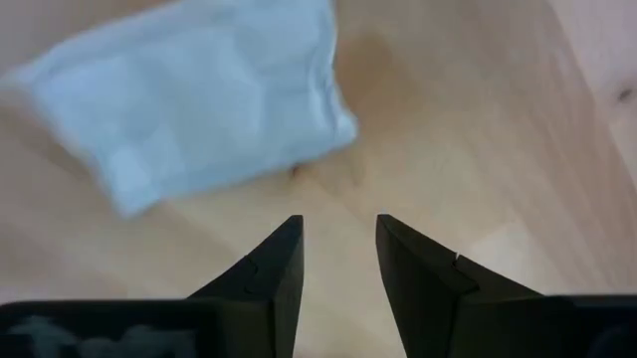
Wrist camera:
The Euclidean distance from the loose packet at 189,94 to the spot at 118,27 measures 2.4 centimetres.
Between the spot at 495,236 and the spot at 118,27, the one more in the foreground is the spot at 118,27.
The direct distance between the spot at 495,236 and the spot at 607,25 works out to 8.6 centimetres.
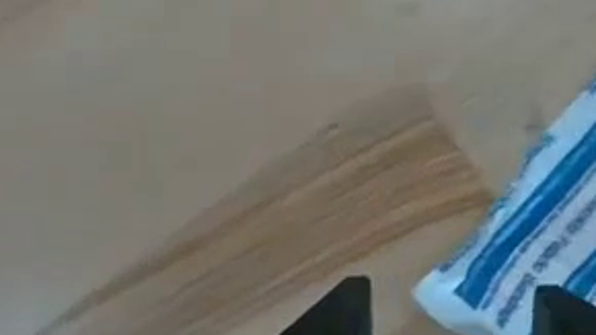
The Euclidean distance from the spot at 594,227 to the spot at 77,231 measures 10.4 centimetres.
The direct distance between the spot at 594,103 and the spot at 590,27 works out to 1.5 centimetres.
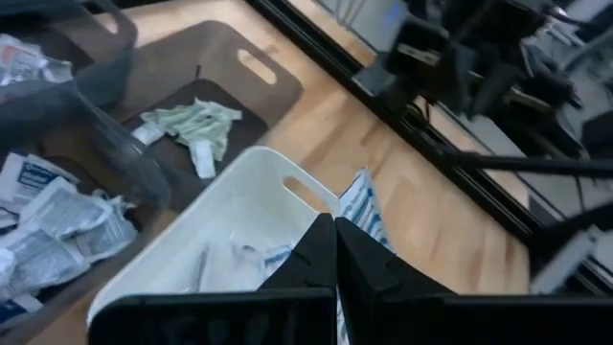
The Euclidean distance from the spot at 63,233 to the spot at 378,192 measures 36.6 centimetres.
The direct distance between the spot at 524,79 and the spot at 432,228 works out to 23.6 centimetres.
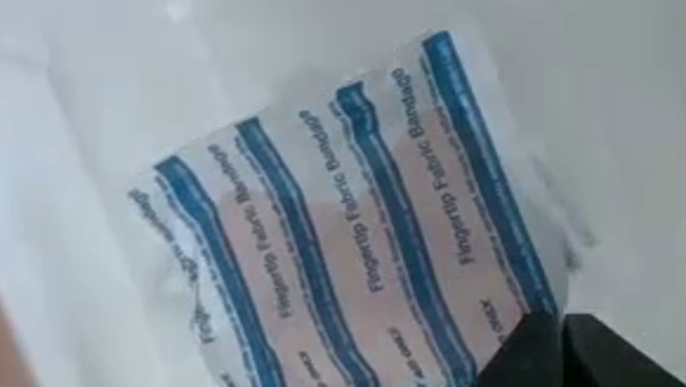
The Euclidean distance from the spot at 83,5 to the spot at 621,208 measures 13.7 centimetres.
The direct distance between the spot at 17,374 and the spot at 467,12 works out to 13.9 centimetres.
